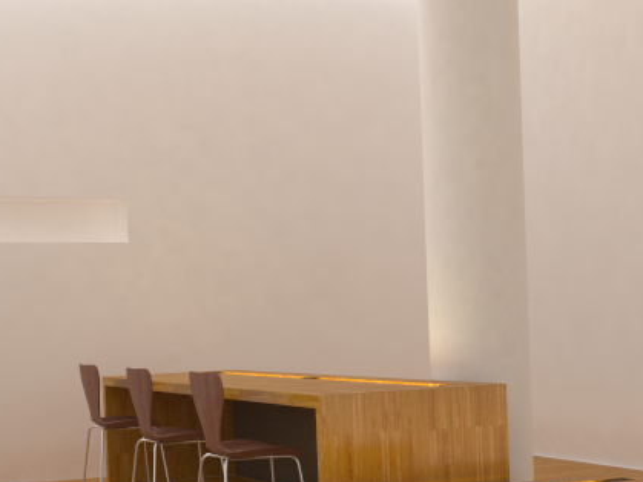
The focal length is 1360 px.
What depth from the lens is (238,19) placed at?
343 inches

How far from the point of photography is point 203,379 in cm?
527

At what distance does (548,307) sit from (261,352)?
1824 millimetres

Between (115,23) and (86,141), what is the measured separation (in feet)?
2.39

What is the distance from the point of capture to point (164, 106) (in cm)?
848

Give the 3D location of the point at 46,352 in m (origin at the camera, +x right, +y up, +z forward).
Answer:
(-1.57, -0.65, 8.11)

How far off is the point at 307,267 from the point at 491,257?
3260 mm

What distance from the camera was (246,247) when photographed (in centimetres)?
861

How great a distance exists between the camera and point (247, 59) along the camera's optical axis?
28.6 feet

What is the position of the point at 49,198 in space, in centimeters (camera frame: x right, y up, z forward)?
(-156, 23, 826)

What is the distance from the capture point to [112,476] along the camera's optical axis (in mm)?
7675

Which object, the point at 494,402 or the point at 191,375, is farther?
the point at 191,375

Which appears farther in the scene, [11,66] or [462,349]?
[11,66]

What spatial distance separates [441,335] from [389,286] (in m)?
3.30

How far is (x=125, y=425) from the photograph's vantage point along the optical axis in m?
7.17

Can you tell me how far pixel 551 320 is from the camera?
8.10 m

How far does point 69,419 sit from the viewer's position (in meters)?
8.13

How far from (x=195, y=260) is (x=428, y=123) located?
3.06 meters

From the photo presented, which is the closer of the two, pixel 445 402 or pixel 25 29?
pixel 445 402

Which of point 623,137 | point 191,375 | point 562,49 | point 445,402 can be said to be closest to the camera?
point 445,402

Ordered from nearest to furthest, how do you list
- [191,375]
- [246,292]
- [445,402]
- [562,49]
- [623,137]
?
1. [445,402]
2. [191,375]
3. [623,137]
4. [562,49]
5. [246,292]

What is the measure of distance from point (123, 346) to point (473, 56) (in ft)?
11.4

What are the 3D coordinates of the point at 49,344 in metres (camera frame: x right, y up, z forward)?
(-1.56, -0.61, 8.12)
